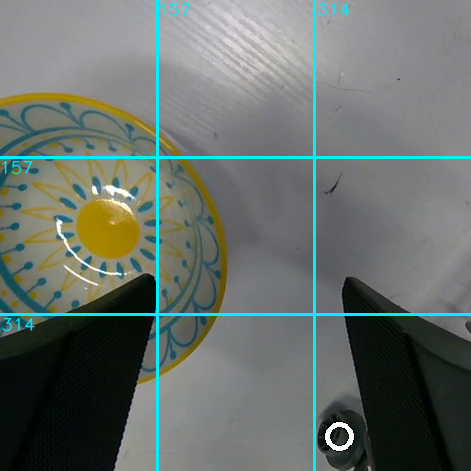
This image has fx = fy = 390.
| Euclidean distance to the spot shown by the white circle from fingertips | 15 centimetres. |
